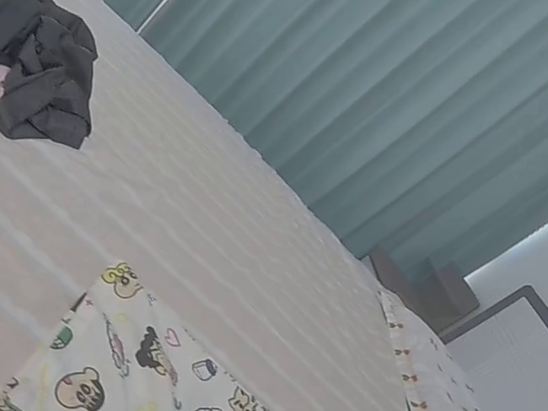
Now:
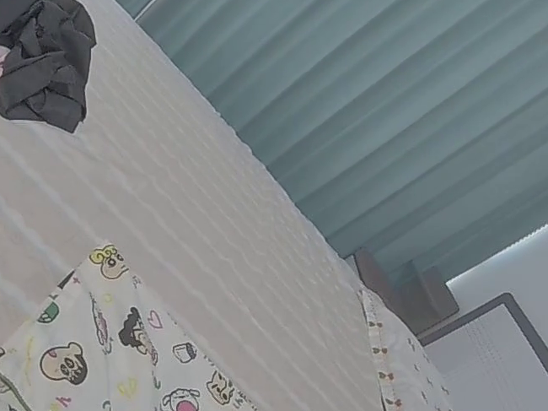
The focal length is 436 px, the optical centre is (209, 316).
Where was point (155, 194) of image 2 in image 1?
[166, 207]
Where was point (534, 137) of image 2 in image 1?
[545, 126]
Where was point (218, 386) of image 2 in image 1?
[241, 402]
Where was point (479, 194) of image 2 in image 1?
[493, 186]
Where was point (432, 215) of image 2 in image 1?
[447, 211]
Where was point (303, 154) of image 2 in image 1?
[313, 156]
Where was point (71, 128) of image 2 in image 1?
[76, 144]
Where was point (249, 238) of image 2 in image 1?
[263, 245]
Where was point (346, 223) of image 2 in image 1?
[359, 223]
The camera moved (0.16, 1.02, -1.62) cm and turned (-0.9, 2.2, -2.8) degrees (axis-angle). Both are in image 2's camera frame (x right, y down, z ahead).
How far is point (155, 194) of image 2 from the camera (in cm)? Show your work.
In image 1: (166, 207)
Lens distortion: small
Without the rotation = (166, 207) rotated by (0.9, -2.2, 2.8) degrees = (154, 197)
Parallax in y = 197 - 194 = 3 px, too small to triangulate
Depth: about 68.5 cm
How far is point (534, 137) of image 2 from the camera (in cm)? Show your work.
In image 1: (545, 126)
Lens distortion: too large to triangulate
Depth: about 142.2 cm
